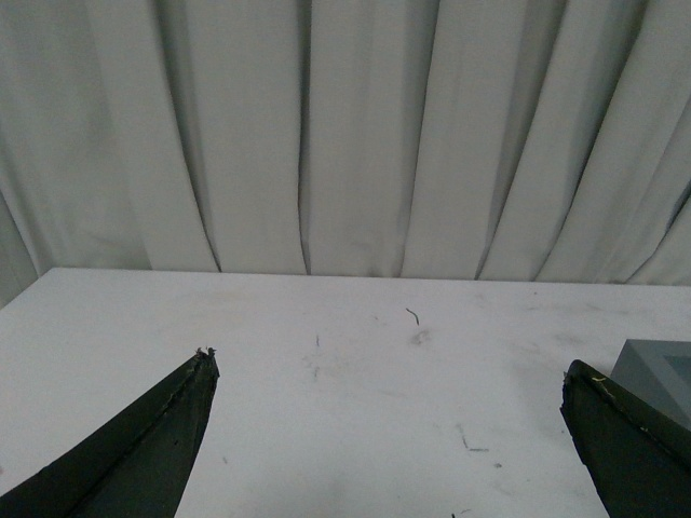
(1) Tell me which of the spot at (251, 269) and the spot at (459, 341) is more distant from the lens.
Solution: the spot at (251, 269)
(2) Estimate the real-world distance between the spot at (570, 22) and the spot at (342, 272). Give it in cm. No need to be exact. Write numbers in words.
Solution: thirty-nine centimetres
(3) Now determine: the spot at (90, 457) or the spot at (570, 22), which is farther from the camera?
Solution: the spot at (570, 22)
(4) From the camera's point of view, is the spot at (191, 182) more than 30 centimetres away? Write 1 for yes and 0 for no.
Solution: 1
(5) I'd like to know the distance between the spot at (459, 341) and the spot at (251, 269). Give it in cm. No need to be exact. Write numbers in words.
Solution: thirty centimetres
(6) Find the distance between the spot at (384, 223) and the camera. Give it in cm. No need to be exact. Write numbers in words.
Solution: fifty-six centimetres
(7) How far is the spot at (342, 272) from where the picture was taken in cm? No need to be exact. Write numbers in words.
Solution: sixty-one centimetres
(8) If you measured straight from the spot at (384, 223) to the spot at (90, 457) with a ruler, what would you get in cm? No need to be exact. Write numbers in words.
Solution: fifty centimetres
